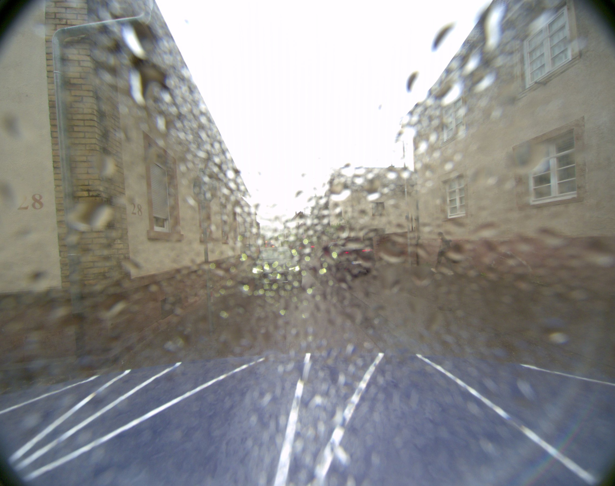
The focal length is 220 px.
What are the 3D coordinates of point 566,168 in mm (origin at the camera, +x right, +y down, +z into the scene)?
(6288, -1866, 5266)

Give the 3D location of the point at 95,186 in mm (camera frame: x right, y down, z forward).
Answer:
(-2911, -805, 2950)

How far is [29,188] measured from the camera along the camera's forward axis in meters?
2.81

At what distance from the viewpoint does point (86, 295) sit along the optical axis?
2.83m

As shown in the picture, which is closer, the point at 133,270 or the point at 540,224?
the point at 133,270

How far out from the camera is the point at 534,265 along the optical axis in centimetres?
541

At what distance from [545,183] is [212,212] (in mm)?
10487

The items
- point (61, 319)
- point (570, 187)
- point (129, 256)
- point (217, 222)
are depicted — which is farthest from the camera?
point (217, 222)

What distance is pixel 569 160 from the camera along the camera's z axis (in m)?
4.87

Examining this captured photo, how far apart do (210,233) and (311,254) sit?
14.1 metres

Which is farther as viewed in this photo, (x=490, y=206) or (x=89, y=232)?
(x=490, y=206)

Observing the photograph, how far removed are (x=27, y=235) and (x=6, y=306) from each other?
94 cm

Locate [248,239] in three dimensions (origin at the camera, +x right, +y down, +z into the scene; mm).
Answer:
(-7270, -767, 26208)

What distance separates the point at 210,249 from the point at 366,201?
1640 centimetres

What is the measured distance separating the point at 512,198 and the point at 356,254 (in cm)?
465

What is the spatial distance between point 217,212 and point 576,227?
35.1ft

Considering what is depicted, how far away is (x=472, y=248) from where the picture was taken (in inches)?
284

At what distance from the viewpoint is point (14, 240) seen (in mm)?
2755

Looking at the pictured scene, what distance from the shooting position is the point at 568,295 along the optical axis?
4844 millimetres

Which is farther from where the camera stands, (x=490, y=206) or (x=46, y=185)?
(x=490, y=206)

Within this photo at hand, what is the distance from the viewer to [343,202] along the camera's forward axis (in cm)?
2287

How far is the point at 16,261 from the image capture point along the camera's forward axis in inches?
110

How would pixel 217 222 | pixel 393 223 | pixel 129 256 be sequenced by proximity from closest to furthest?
pixel 129 256
pixel 217 222
pixel 393 223
